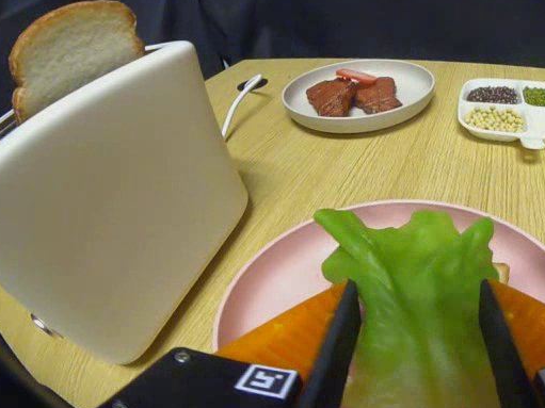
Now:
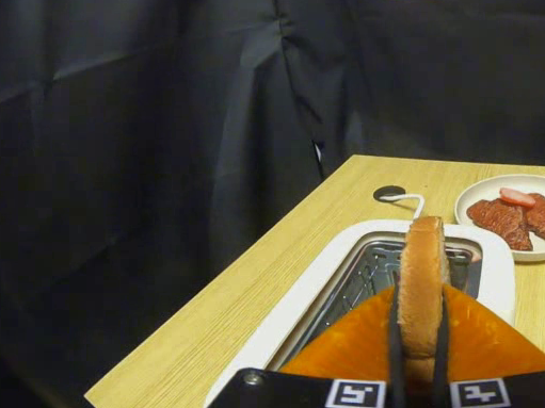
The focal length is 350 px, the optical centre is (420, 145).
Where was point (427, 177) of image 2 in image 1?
[295, 73]
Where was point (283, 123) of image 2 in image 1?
[194, 42]
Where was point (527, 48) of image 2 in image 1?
out of view
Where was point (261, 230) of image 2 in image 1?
hidden
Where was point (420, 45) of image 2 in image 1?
out of view
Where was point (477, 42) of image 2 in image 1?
out of view
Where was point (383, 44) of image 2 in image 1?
out of view
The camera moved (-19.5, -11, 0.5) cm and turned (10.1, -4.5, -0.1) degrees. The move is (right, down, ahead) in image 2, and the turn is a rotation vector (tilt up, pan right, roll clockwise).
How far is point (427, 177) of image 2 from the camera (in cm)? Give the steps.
In image 1: (295, 73)
Lens distortion: too large to triangulate
Depth ~ 64.1 cm
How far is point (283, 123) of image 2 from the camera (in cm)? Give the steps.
In image 1: (194, 42)
Lens distortion: too large to triangulate
Depth ~ 84.7 cm
